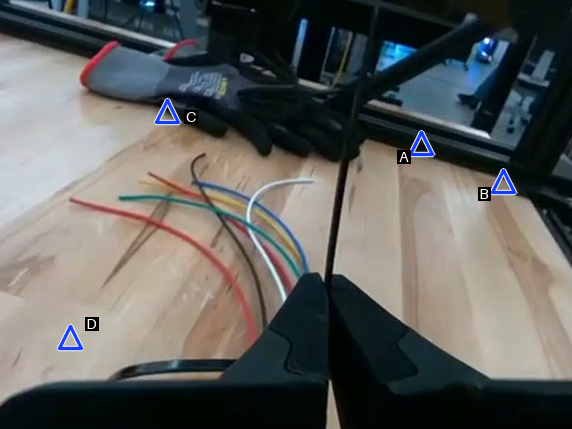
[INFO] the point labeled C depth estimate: 16.7 inches
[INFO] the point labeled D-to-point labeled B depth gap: 11.8 inches
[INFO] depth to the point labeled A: 19.2 inches
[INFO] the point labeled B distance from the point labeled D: 18.2 inches
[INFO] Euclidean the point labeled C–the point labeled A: 11.1 inches
